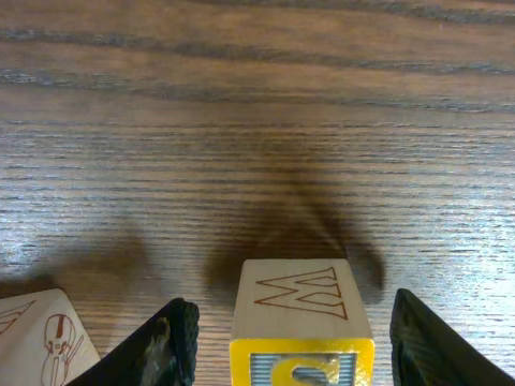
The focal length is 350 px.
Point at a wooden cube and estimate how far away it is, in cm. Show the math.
Pixel: (300, 333)
Edges: (234, 322), (368, 322)
Size in pixels = 368 − 234 = 134 px
Actual size ≈ 2.9 cm
Distance from the camera = focal length × actual size ÷ size in pixels = 350 × 2.9 ÷ 134 = 7.6 cm
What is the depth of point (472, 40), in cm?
7.9
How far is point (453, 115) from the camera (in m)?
0.085
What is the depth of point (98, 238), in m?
0.098
